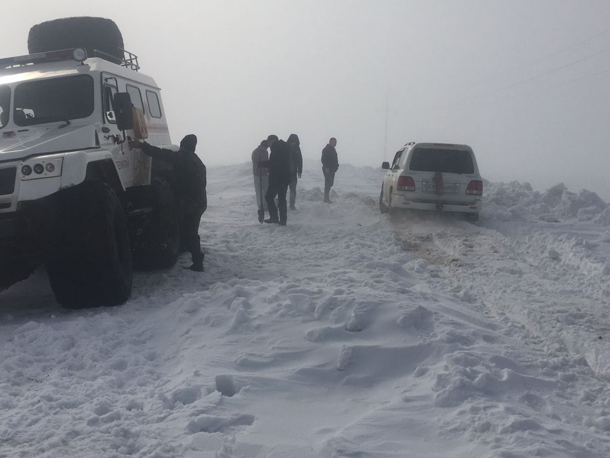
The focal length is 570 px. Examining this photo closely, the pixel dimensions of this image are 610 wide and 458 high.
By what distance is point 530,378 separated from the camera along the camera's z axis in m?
4.42

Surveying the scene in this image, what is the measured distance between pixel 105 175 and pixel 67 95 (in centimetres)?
133

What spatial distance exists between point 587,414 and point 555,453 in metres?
0.88

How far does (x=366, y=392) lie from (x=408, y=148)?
9.31 metres

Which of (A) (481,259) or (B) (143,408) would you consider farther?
(A) (481,259)

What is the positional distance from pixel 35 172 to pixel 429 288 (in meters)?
4.51

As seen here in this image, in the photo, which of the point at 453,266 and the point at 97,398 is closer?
the point at 97,398

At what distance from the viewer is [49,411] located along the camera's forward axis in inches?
149

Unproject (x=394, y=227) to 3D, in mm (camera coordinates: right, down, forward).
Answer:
(1879, -30, 11965)

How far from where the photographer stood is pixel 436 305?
599 cm

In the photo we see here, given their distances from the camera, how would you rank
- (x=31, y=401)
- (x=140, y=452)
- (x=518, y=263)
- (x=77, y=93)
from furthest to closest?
(x=518, y=263) → (x=77, y=93) → (x=31, y=401) → (x=140, y=452)

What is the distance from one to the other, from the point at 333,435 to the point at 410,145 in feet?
33.5

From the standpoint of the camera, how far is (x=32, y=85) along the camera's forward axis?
716 centimetres

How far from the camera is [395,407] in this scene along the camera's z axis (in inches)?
154

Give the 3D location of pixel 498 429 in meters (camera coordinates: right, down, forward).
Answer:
(1.21, 1.25, 3.54)

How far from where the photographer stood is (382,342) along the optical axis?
15.9 ft

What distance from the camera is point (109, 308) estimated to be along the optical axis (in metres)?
6.05

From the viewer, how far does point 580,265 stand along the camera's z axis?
8.30 metres

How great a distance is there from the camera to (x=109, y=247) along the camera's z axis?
230 inches

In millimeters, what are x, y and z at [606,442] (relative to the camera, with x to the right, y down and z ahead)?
(1905, 1347, 3584)

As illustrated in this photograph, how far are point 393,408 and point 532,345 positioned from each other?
1967 millimetres

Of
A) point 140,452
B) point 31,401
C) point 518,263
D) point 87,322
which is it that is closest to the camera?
point 140,452
